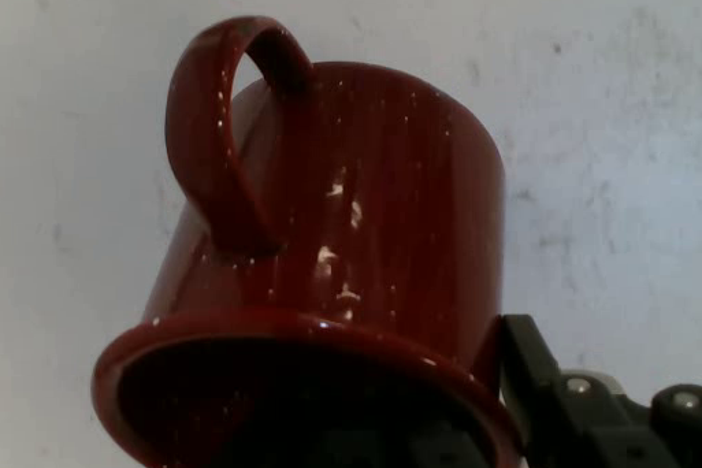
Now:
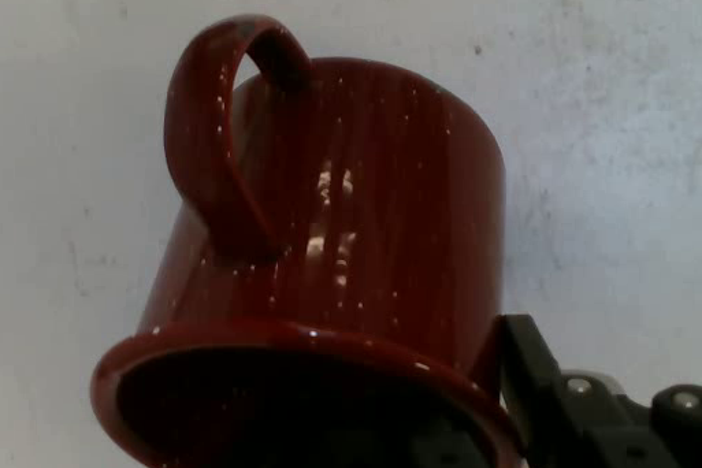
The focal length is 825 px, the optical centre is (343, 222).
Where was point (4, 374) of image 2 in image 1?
[91, 300]
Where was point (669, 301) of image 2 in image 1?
out of view
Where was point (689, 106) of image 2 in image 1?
out of view
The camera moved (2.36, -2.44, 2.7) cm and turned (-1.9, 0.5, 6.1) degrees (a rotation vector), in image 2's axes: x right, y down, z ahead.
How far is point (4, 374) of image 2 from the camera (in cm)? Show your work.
In image 1: (91, 300)
Lens distortion: small
With the camera's turn undone = (91, 300) rotated by (1.9, -0.5, -6.1) degrees = (92, 299)
Parallax in x = 92 - 4 = 88 px
Pixels from centre = 92 - 343 = -251 px
Depth = (focal length * move right - pixels from centre * move ahead) / parallax = (825 * 2.36 - (-251) * 2.7) / 88 = (1947 - (-677.7)) / 88 = 2624.7 / 88 = 29.8 cm
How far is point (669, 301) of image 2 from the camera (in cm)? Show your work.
In image 1: out of view, so can't triangulate
Estimated depth ≈ 26.5 cm
